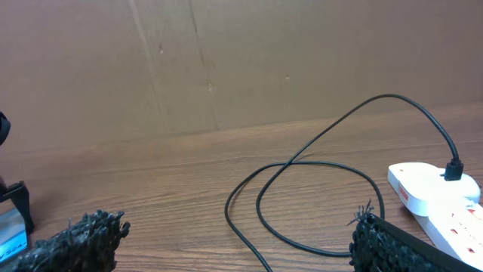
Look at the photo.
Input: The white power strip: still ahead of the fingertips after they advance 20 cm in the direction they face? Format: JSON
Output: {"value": false}
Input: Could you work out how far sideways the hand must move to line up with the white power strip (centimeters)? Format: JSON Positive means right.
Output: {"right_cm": 21.3}
